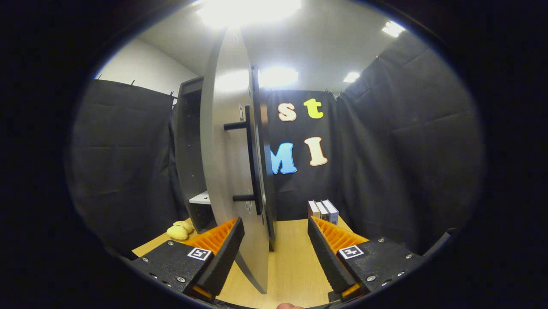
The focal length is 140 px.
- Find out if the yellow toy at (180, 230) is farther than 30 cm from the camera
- Yes.
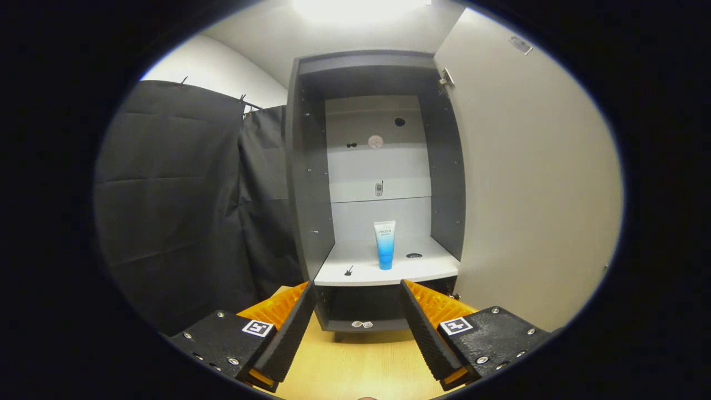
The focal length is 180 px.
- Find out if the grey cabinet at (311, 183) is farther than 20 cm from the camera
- Yes.
